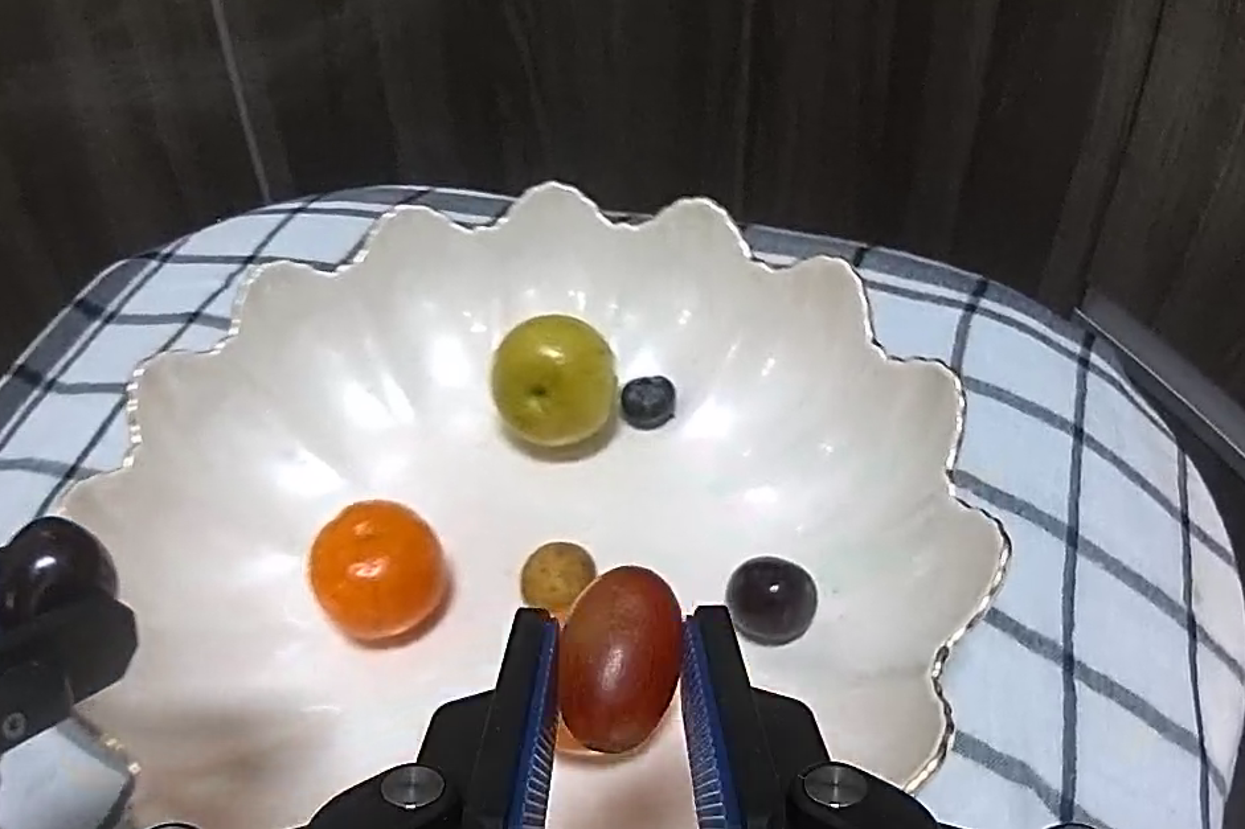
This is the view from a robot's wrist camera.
Does the green fruit at (552, 374) measure wider than 6 cm across?
no
Any idea how wide the dark cherry at (773, 600) is? Give it in centimeters. Tell me briefly.
Somewhere near 2.8 cm.
Out of the white scalloped bowl at (809, 446) and the tan round fruit at (558, 571), which one is the farther away? Tell me briefly.
The more distant is the white scalloped bowl.
From the camera's point of view, is the green fruit at (552, 374) or the dark cherry at (773, 600) farther away? Tell me briefly.
The green fruit sits farther back.
